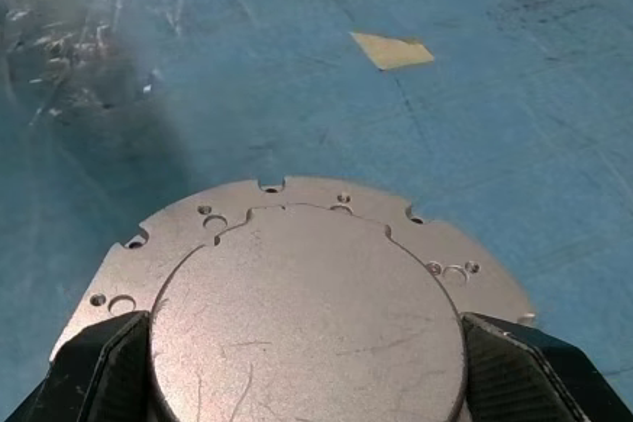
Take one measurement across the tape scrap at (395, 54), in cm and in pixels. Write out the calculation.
Physical size ≈ 2.9 cm
Opposite edges: (362, 50), (433, 59)
Size in pixels = √((433 - 362)² + (59 - 50)²) = 72 px
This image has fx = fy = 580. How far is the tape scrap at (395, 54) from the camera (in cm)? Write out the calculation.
Depth = focal length · physical size / size in pixels = 580 · 2.9 / 72 = 23.4 cm
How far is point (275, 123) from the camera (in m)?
0.214
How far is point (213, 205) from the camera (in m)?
0.123
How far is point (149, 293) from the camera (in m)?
0.108
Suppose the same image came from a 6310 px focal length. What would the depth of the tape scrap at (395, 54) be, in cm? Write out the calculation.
Depth = focal length · physical size / size in pixels = 6310 · 2.9 / 72 = 254.2 cm
